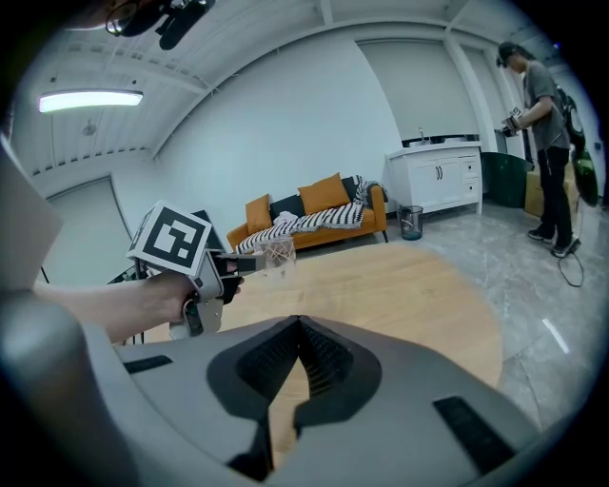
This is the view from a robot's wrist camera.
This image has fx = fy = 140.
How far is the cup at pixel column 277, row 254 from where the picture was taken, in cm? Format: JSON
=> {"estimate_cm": 28}
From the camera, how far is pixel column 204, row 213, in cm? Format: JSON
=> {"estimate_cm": 220}
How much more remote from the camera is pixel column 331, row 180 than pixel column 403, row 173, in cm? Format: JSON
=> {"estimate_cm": 40}
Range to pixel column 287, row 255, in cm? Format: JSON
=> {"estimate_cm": 29}
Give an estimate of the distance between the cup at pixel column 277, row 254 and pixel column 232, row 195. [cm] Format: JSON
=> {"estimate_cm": 216}
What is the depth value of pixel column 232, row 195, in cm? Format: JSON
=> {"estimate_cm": 201}
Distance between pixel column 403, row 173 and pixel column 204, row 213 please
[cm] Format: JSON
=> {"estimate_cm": 290}
